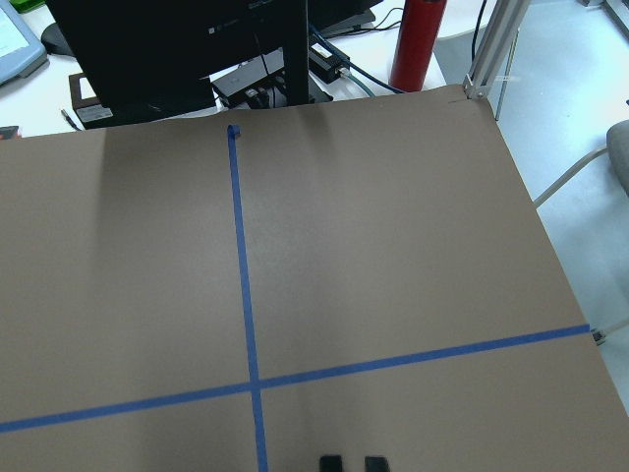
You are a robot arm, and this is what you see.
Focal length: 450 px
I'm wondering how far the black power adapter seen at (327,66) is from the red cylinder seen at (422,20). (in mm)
186 millimeters

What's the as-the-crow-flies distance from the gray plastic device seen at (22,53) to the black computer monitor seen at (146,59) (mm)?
399 millimeters

